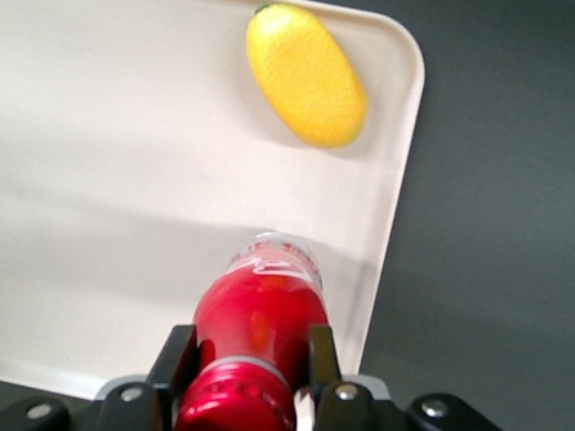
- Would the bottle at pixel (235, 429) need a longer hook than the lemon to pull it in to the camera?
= no
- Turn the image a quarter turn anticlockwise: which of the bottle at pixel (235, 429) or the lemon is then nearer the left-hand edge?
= the lemon
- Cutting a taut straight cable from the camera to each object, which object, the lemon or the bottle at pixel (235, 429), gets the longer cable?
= the lemon
